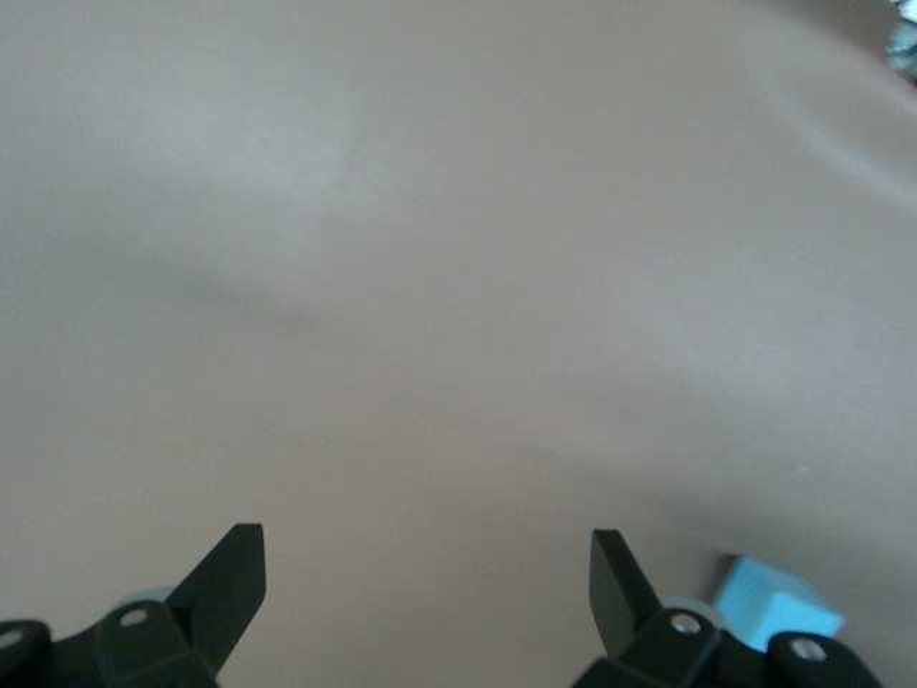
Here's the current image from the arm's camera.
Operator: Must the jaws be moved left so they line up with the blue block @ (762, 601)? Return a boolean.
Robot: False
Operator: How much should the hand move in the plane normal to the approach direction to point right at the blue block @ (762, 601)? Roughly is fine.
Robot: It's 26cm right and 17cm down.
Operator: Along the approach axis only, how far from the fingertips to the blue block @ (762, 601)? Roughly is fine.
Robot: That'd be 28cm.
